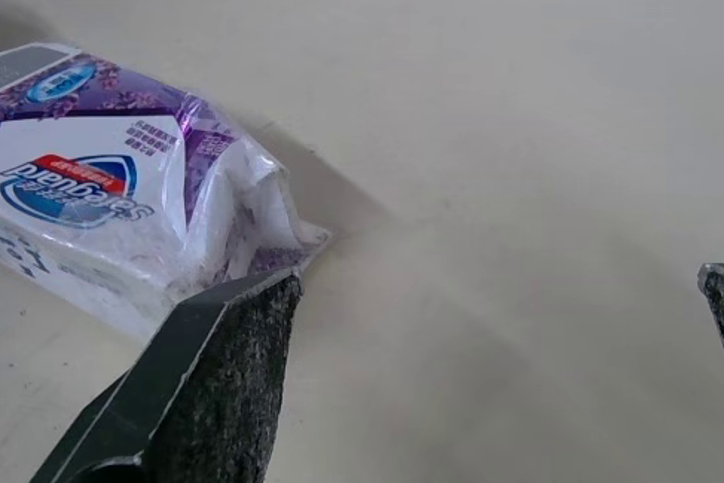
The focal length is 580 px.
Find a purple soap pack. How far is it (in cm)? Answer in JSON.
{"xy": [121, 192], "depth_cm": 14.8}
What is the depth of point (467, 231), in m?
0.197
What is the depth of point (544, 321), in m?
0.173
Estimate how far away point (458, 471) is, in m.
0.141
